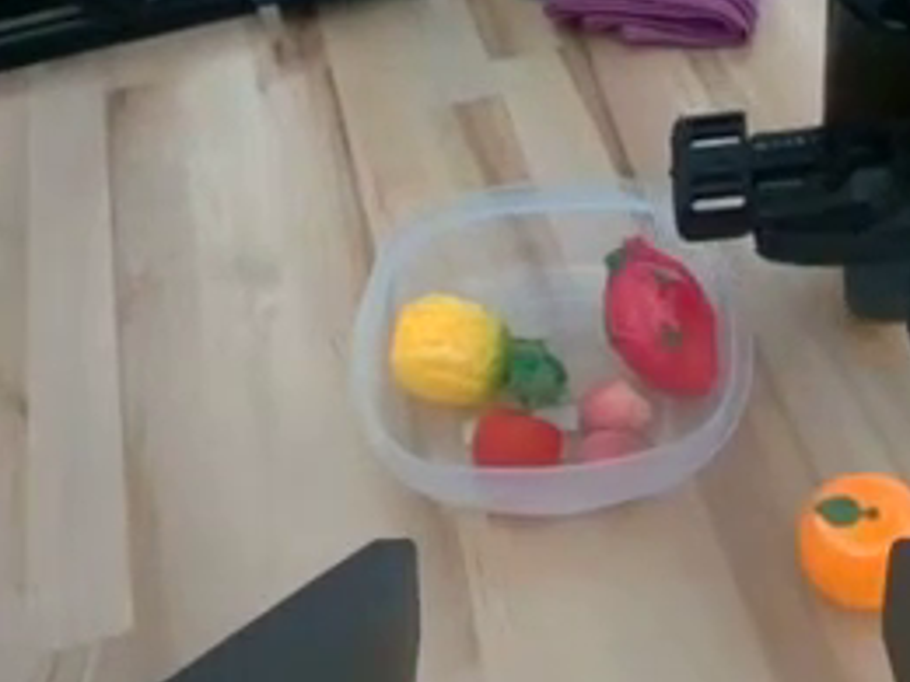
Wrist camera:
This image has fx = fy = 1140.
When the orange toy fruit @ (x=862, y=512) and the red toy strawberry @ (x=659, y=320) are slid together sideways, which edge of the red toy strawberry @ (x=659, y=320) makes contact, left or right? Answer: right
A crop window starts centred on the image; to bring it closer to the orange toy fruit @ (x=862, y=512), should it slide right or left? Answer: right
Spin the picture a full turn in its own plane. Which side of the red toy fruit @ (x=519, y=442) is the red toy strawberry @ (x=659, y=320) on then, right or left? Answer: right
